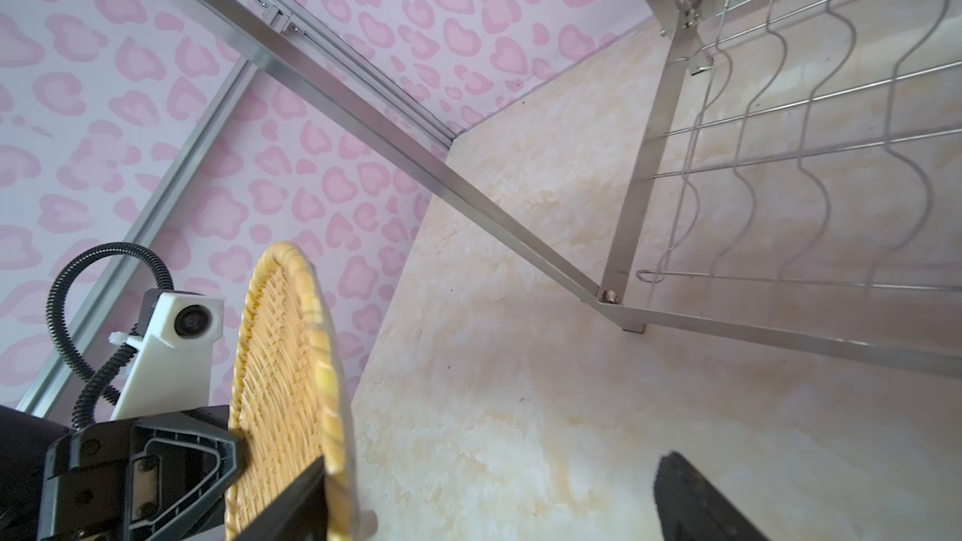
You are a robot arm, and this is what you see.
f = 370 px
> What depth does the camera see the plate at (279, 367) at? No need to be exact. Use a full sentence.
Looking through the camera, the plate at (279, 367) is about 173 millimetres away.
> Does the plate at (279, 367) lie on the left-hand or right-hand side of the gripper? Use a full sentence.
To reach the plate at (279, 367), the hand has to go left.
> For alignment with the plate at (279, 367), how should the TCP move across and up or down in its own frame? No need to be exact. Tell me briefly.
Move 101 millimetres left and 30 millimetres down.
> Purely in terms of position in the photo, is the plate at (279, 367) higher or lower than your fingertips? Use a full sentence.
In the photo, the plate at (279, 367) appears higher than the fingertips.
